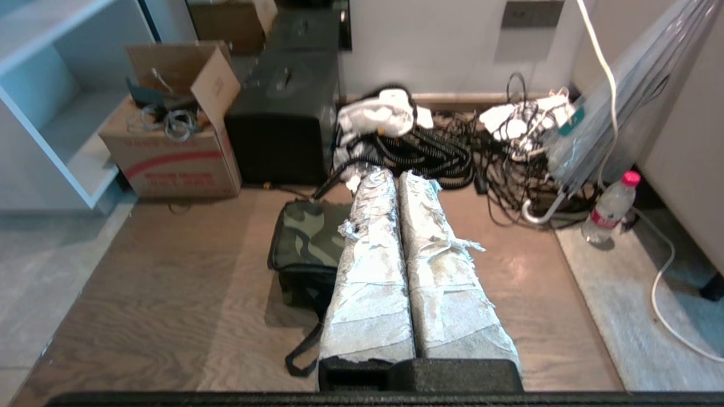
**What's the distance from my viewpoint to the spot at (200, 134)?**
927 mm

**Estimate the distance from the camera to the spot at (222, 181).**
1046 mm

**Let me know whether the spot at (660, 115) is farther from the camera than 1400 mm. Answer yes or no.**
no

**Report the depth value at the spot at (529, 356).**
750 mm

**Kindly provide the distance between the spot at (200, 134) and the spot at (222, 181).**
163 mm

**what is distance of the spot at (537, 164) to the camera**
1102 mm

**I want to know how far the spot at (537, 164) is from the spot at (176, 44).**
1088 mm

